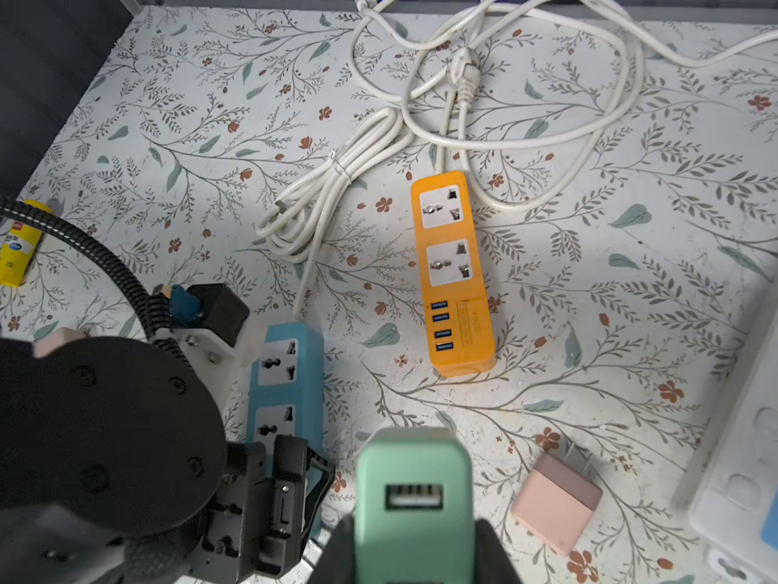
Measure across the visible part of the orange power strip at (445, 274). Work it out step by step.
Physical span ≈ 4.8 cm
Edges: (421, 278), (481, 270)
Span in the image = √((481 - 421)² + (278 - 270)²) = 61 px
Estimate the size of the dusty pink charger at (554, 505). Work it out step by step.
Physical span ≈ 4.5 cm
Edges: (536, 535), (576, 471)
Span in the image = √((576 - 536)² + (535 - 471)²) = 75 px
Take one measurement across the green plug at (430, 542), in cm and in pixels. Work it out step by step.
Physical span ≈ 2.5 cm
Edges: (354, 542), (473, 542)
Span in the image = 473 - 354 = 119 px
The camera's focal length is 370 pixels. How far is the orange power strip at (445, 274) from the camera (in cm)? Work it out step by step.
Depth = focal length × physical span / span in the image = 370 × 4.8 / 61 = 29.1 cm
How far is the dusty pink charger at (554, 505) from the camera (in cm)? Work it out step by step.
Depth = focal length × physical span / span in the image = 370 × 4.5 / 75 = 22.2 cm
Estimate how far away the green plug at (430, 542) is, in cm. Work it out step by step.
Depth = focal length × physical span / span in the image = 370 × 2.5 / 119 = 7.8 cm
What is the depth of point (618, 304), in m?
0.288
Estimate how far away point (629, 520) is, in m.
0.245
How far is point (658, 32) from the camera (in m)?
0.354
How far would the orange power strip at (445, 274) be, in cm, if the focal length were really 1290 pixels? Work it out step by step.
Depth = focal length × physical span / span in the image = 1290 × 4.8 / 61 = 101.5 cm
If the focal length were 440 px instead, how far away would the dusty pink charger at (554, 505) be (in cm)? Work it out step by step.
Depth = focal length × physical span / span in the image = 440 × 4.5 / 75 = 26.4 cm
